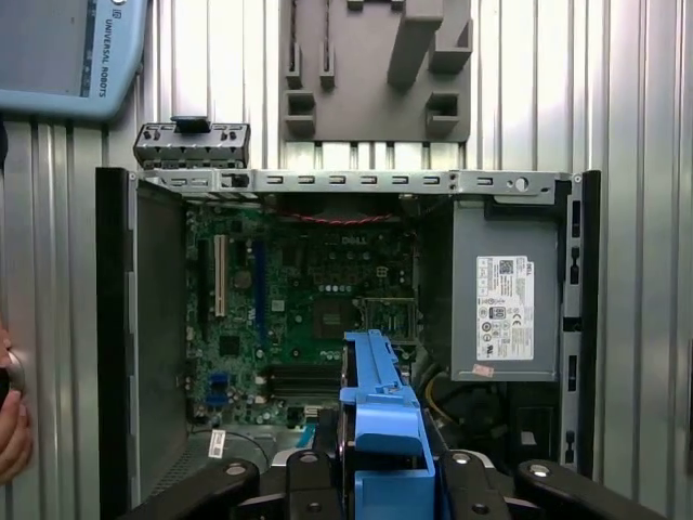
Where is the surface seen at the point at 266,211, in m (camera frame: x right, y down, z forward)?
(-0.085, -0.057, 0.455)

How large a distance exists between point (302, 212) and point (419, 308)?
192 mm

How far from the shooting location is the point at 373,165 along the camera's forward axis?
0.469 metres

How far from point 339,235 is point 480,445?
27.4cm

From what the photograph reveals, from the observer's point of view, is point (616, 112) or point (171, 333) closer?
point (171, 333)

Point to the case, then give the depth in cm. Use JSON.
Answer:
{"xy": [115, 325], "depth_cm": 30.5}

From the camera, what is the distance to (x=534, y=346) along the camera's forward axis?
317 millimetres

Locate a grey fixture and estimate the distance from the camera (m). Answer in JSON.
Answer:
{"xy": [380, 64], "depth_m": 0.461}

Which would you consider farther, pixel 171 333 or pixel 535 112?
pixel 535 112

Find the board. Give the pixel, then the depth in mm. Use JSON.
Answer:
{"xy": [303, 293], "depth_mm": 461}

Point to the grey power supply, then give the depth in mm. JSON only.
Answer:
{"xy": [502, 303], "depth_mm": 317}

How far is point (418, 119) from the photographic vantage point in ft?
1.520

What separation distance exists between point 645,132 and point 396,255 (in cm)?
30.8

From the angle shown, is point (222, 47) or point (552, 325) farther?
point (222, 47)

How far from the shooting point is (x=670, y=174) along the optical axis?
46.8cm

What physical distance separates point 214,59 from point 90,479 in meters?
0.496

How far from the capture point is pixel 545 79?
46.6 cm

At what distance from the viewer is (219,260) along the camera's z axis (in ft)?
1.471

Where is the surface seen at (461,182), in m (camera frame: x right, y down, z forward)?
(0.081, -0.058, 0.300)

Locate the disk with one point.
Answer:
(380, 389)

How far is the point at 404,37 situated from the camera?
1.169ft

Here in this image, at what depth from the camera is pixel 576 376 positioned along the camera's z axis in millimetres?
309
